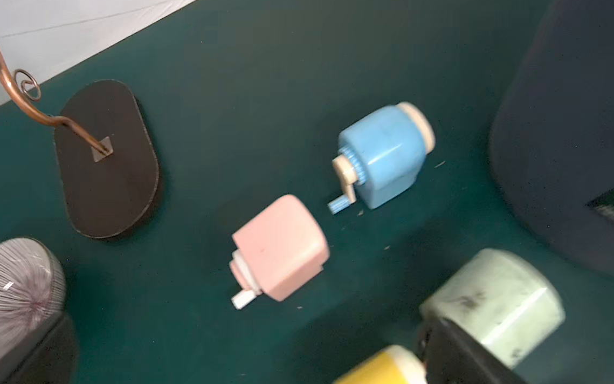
The surface at <211, 152> is more remote from the camera than the surface at <343, 316> by 6.4 cm.
The camera is separated from the blue sharpener at <385, 157> by 31.7 cm.
Seen from the camera, the surface at <352, 75> lies at a depth of 43.4 cm.
